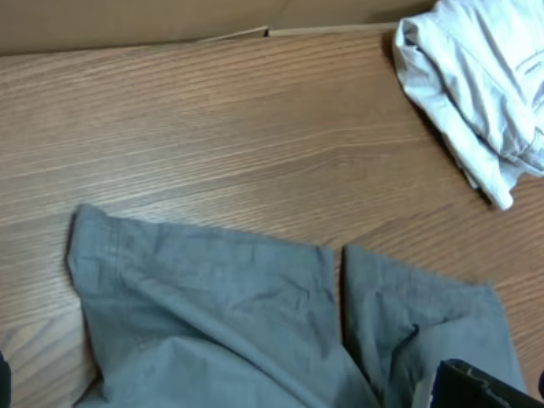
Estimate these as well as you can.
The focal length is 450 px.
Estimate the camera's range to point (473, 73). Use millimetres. 595mm
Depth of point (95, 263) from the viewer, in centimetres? 39.6cm
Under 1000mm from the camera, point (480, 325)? yes
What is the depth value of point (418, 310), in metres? 0.522m
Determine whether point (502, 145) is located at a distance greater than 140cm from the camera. no
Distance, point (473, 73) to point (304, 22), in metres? 0.223m
